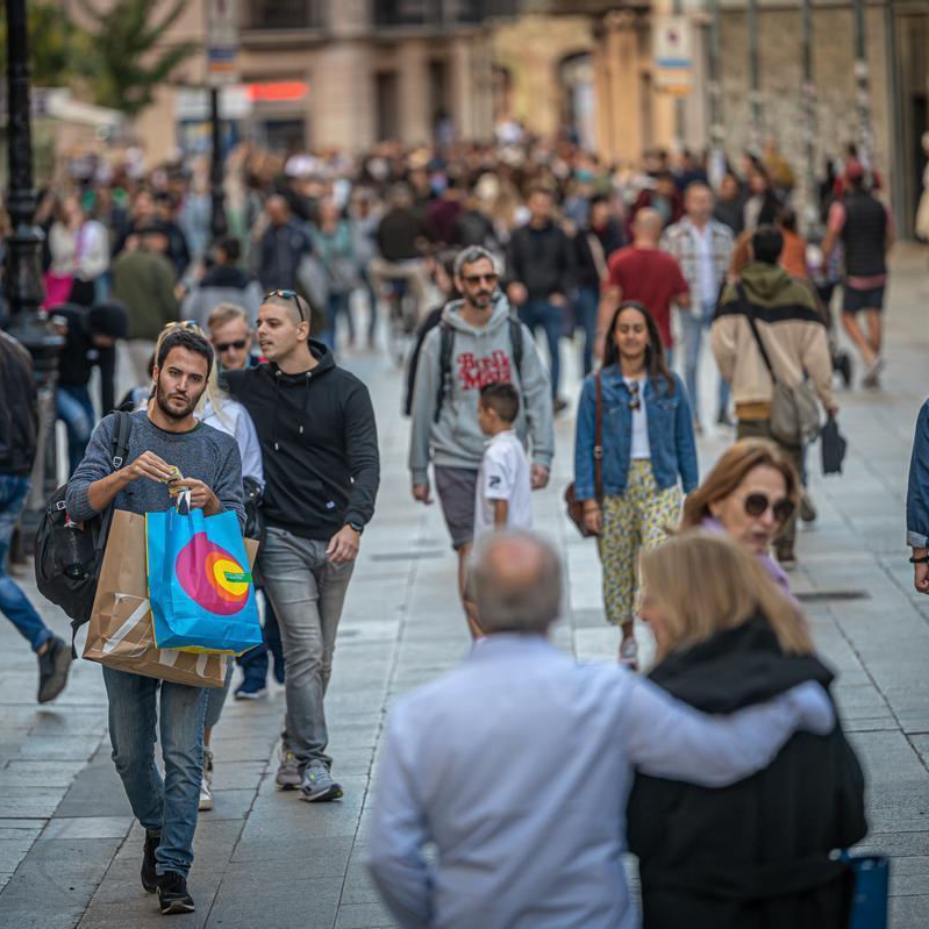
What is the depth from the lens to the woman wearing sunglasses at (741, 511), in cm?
1105.5
